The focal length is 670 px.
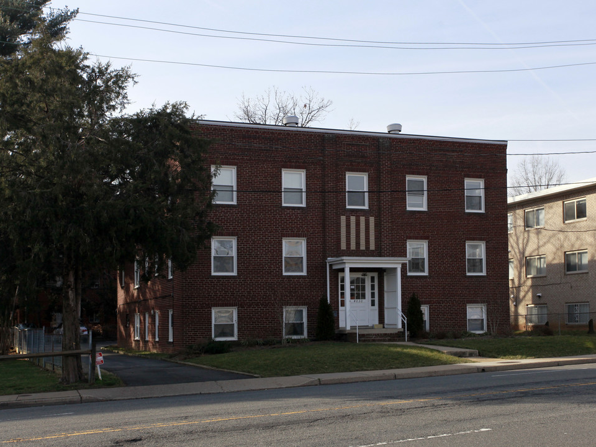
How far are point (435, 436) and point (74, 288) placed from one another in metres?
11.6

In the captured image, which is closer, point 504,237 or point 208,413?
point 208,413

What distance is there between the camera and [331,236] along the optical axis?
28177 mm

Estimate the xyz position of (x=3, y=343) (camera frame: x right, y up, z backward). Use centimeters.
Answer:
(-1427, -579, -3280)

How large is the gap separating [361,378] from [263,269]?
1097 centimetres

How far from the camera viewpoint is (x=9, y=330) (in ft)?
112

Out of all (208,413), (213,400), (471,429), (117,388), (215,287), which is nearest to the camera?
(471,429)

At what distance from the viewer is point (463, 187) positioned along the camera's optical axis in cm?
3038

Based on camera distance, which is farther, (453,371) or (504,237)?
(504,237)

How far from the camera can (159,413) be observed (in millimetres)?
11918

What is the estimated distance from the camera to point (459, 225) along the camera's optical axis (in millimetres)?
30241

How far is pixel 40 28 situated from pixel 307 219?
45.9 ft

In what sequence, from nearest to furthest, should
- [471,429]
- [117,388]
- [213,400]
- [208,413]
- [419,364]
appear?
1. [471,429]
2. [208,413]
3. [213,400]
4. [117,388]
5. [419,364]

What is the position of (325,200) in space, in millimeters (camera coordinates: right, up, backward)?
(1159, 976, -28273)

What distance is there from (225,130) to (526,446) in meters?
21.0

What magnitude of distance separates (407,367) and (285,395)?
5.78 metres

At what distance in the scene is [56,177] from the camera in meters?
15.5

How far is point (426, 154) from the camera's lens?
2986cm

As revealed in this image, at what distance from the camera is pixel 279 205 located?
27773mm

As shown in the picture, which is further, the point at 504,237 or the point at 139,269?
the point at 504,237

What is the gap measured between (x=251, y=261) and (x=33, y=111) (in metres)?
12.6

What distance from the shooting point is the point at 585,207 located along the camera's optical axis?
38.8m

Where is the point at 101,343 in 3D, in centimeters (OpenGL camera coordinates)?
(-1444, -883, -4968)
